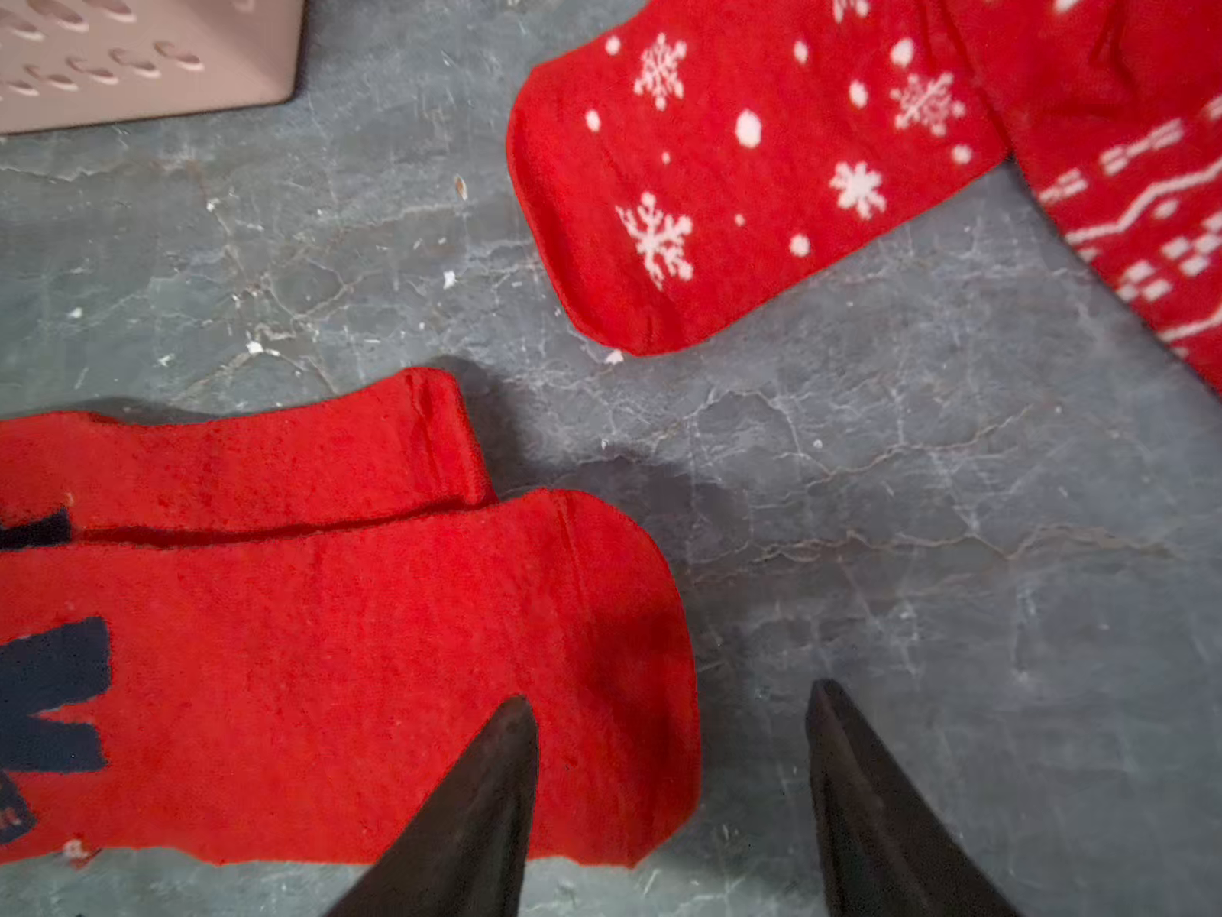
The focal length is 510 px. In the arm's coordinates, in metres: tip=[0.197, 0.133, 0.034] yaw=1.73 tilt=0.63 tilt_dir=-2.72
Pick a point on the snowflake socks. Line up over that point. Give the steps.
Snowflake socks: pixel (735, 174)
Going straight down, the gripper lands at: (685, 696)
Error right in the picture ~ 0.013 m
Error up in the picture ~ 0.117 m
Picture right, in the arm's axes = (cos(yaw), sin(yaw)) = (cos(1.73), sin(1.73)) = (-0.159, 0.987)
Picture up, in the arm's axes = (-sin(yaw), cos(yaw)) = (-0.987, -0.159)
Move = error right * picture right + error up * picture up = 0.013 * (-0.159, 0.987) + 0.117 * (-0.987, -0.159) = (-0.118, -0.006) m
New position = tip + move = (0.197, 0.133) + (-0.118, -0.006) = (0.079, 0.127) m
Length of the move = sqrt((-0.118)**2 + (-0.006)**2) = 0.118 m
Lined up to begin with (within 0.02 m)? 0.118 >= 0.02, so no
